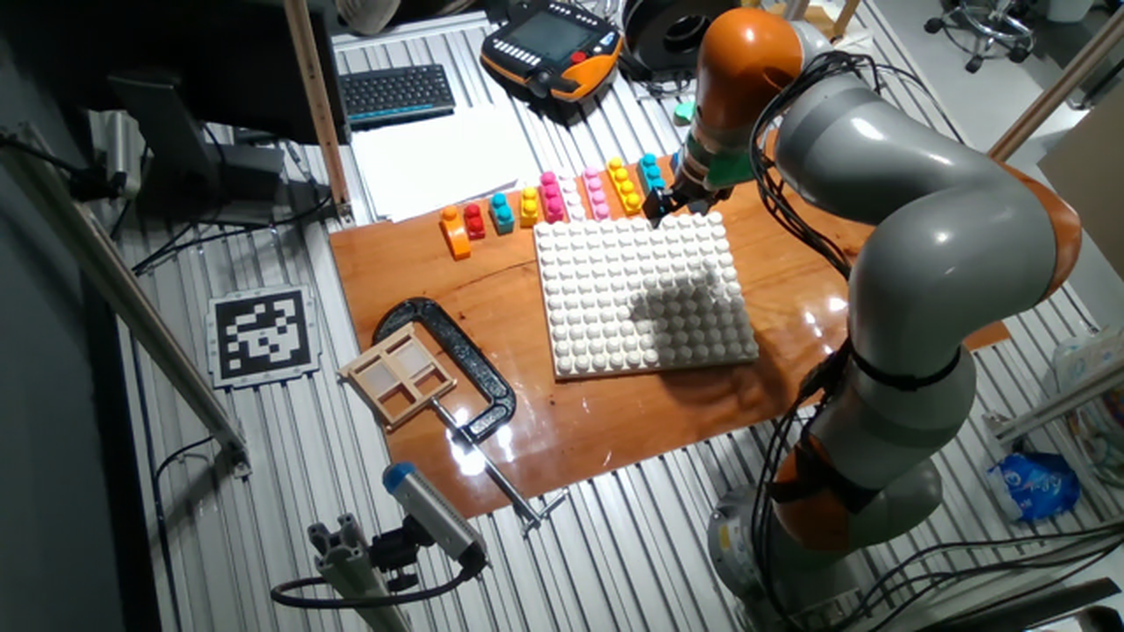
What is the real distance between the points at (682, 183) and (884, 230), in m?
0.51
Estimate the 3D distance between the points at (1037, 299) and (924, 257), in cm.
12.0
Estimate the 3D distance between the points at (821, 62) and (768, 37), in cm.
9.7
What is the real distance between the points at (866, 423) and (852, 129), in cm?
31.4
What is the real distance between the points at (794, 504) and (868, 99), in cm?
47.0
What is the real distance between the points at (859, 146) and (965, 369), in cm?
24.7
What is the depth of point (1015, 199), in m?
0.71
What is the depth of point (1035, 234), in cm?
69.7
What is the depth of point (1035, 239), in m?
0.70
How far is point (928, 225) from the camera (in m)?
0.71
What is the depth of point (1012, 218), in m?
0.70
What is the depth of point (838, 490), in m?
0.91
